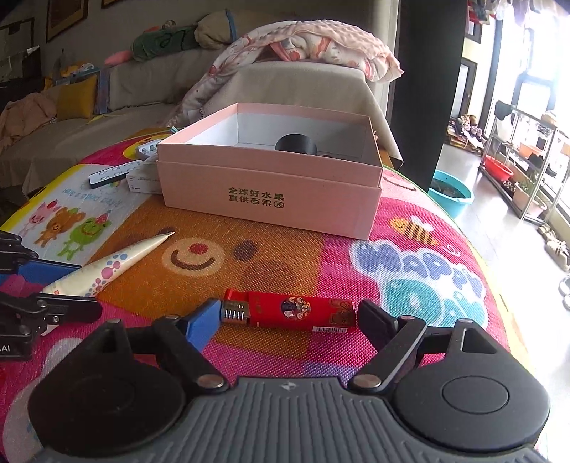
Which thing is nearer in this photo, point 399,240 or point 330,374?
point 330,374

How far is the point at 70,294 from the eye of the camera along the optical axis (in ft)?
0.422

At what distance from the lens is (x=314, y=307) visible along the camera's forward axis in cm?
14.1

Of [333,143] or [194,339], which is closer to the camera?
[194,339]

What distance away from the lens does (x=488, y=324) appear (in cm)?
16.5

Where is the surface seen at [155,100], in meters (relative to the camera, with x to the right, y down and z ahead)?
(-0.669, -0.700, 1.073)

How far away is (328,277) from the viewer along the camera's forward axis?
188 mm

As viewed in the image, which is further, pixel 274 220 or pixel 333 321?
pixel 274 220

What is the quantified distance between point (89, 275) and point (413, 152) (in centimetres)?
109.0

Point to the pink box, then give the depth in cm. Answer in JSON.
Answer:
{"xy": [270, 192], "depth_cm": 21.1}

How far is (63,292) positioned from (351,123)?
1.217ft

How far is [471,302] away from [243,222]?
211mm

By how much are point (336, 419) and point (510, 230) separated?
186.8cm

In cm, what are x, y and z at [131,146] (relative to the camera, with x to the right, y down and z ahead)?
(-27.6, -16.5, 38.6)

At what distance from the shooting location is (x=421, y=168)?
983mm

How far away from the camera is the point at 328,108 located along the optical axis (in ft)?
1.441

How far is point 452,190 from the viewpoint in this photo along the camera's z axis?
4.286 feet

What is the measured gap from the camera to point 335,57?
44.0 centimetres
